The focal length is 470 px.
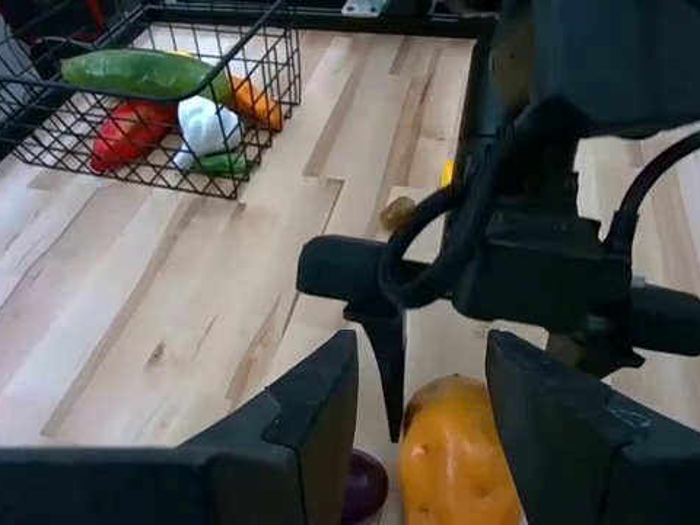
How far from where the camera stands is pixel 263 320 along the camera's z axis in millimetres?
349

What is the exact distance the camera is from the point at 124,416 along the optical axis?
0.313 meters

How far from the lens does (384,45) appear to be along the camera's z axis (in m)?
0.586

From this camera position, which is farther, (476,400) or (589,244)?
(476,400)

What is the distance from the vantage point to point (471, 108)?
0.218 metres

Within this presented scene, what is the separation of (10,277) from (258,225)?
204 millimetres

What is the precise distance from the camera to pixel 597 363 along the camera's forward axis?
20.6cm

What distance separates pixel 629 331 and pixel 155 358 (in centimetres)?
29.6

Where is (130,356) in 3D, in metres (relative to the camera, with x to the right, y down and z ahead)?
(-0.154, 0.066, 0.341)

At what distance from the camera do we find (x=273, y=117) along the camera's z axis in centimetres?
48.7

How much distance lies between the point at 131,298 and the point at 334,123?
25.9cm

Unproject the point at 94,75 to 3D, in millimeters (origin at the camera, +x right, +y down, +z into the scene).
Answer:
(-245, -180, 468)

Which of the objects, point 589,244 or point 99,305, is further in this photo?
point 99,305

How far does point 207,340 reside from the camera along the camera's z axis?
34.3 centimetres

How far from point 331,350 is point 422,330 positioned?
244 millimetres

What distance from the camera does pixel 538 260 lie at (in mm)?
154

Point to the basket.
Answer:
(129, 101)

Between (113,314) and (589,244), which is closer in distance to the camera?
(589,244)
